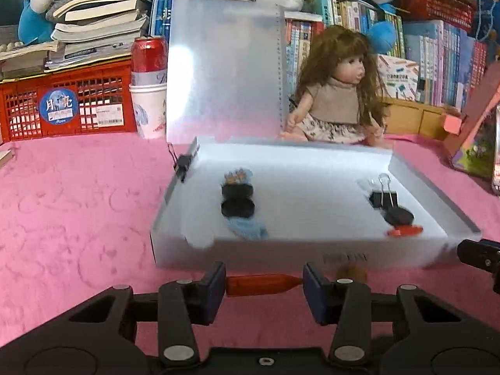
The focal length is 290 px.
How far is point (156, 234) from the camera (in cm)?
19.9
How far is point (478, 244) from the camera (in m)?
0.187
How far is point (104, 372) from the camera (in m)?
0.047
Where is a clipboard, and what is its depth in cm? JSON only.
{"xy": [227, 34], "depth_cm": 48.8}
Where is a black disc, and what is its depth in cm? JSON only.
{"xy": [242, 207], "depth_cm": 29.2}
